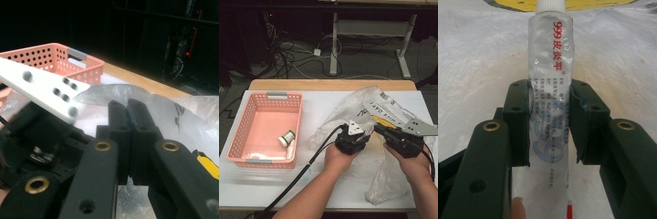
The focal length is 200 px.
**Question:** How far into the scene is point [465, 34], counting from the camera?
a: 178.8 cm b: 21.1 cm c: 87.7 cm d: 43.0 cm
**Answer:** b

**Question:** Which is the more distant of point [516, 18] and point [640, 99]?
a: point [640, 99] b: point [516, 18]
**Answer:** b

**Question:** So how far away from us is point [606, 161] in this picture?
a: 12.9 cm b: 7.9 cm
**Answer:** b

**Question:** Which sits further from the lens, point [602, 152] or point [497, 44]?
a: point [497, 44] b: point [602, 152]
**Answer:** a

**Question:** How far back from the lens is point [474, 55]?
a: 31.6 cm b: 19.3 cm c: 51.6 cm
**Answer:** b

